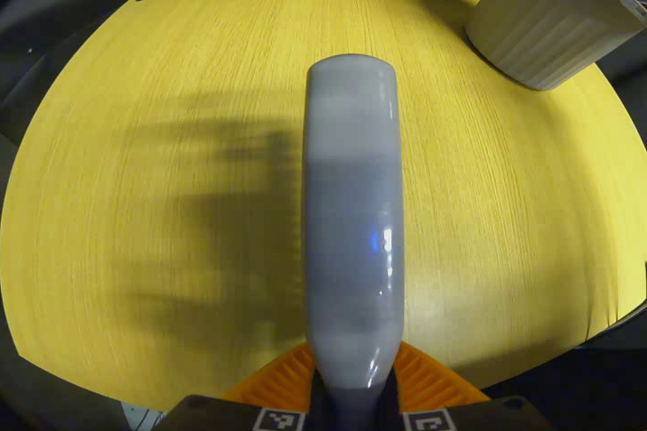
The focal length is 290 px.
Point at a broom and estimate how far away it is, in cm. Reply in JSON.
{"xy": [353, 211], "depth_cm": 9.3}
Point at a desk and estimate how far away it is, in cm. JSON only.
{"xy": [141, 148], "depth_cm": 15.4}
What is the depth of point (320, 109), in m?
0.099
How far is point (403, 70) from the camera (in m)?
0.223
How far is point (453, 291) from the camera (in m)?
0.182
